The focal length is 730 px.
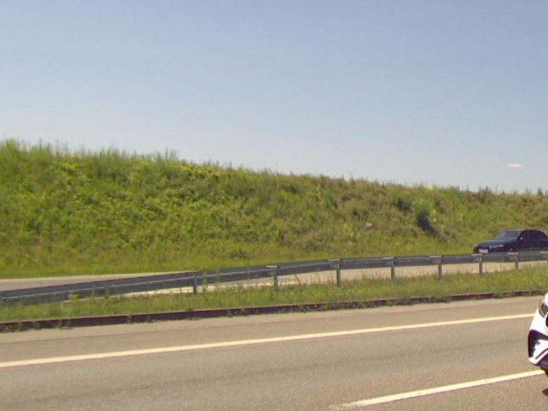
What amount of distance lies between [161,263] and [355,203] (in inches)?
575

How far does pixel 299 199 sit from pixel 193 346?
2708 centimetres

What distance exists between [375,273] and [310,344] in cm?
1456

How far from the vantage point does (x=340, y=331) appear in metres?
11.1

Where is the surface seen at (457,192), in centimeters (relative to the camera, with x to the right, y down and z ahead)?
(1191, -86, 4641)

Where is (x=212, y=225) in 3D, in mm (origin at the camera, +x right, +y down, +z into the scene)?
(-2474, 811, 31639)

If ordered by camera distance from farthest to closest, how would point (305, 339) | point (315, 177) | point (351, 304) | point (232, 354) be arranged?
point (315, 177) > point (351, 304) > point (305, 339) > point (232, 354)

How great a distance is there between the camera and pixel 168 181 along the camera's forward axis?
33.4 meters

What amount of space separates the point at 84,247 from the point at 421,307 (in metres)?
16.1

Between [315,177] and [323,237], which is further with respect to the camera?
[315,177]

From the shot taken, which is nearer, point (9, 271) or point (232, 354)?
point (232, 354)

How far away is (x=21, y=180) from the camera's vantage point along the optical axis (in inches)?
1165

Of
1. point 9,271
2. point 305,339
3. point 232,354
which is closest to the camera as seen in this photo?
point 232,354

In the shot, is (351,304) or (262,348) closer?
(262,348)

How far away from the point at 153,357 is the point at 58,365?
1034mm

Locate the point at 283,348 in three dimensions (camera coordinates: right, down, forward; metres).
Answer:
(0.14, 1.80, 9.59)

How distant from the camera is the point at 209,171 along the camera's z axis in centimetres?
3573

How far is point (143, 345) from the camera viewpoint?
10047mm

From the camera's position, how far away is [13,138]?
31.8 meters

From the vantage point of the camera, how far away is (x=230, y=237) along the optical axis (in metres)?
31.3

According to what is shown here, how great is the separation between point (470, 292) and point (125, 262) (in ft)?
47.0

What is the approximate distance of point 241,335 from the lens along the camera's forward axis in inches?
426

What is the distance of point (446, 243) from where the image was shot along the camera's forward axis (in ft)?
126
